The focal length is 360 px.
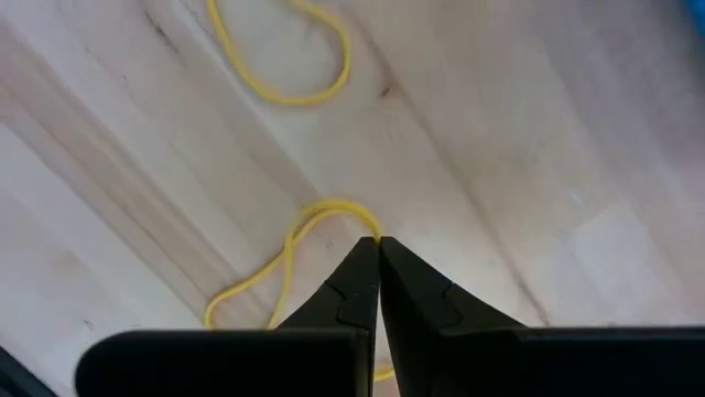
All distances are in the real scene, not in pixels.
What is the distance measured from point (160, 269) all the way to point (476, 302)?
0.396 feet

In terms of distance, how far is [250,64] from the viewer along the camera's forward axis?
120mm

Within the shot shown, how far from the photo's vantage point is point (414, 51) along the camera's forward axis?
0.119 m

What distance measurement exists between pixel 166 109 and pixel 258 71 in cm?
3.5

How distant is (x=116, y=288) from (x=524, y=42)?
175mm

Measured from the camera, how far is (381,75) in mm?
121

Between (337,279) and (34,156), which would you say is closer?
(337,279)

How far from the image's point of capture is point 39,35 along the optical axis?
117 mm

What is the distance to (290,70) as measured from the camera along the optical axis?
0.395 feet

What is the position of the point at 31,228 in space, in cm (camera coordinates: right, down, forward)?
(-12.0, 1.2, 13.3)

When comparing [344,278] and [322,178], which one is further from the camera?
[322,178]

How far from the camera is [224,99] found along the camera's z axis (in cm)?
12.3

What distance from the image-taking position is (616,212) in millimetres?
132

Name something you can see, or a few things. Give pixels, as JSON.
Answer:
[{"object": "yellow rubber band", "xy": [289, 256]}]

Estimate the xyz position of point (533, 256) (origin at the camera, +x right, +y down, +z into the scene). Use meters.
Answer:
(0.070, 0.023, 0.137)

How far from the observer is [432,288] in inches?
2.86

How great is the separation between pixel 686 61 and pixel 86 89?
0.203 m

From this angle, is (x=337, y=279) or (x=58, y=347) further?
(x=58, y=347)
